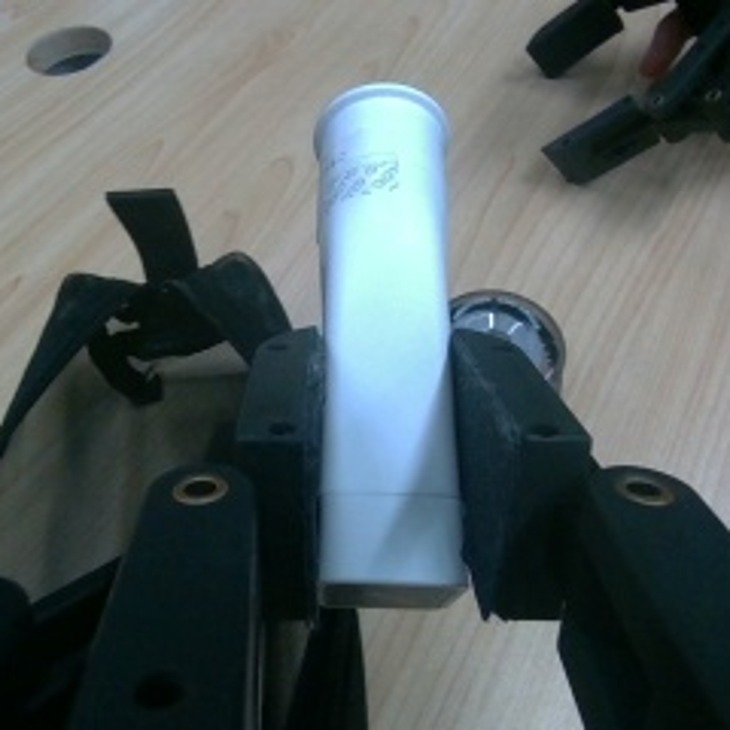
true width of the white cylindrical tube:
2 centimetres.
